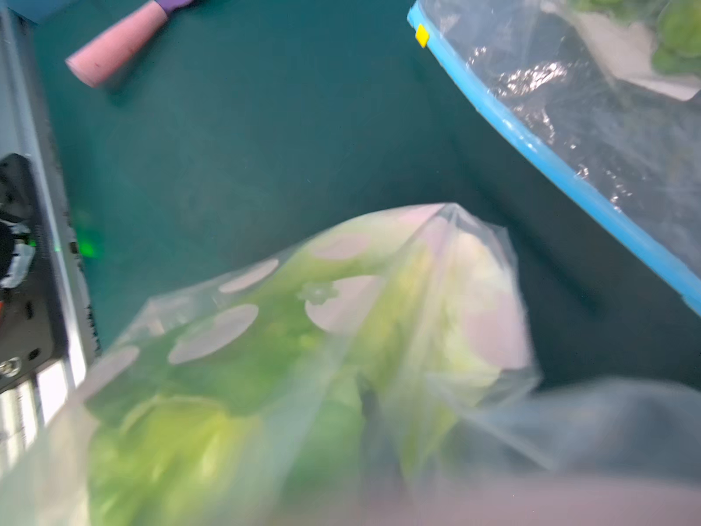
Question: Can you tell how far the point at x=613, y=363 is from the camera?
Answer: It's roughly 18.3 centimeters from the lens.

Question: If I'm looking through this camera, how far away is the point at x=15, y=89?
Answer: The camera is 30.0 centimeters from the point at x=15, y=89.

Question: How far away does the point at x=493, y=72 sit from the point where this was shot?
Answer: That's 22.5 centimeters.

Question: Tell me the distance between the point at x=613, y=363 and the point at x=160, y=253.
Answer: Approximately 32.7 centimeters.

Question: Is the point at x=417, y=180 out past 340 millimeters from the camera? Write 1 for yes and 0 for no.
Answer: 0

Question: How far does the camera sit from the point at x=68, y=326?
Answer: Maybe 23.6 centimeters.

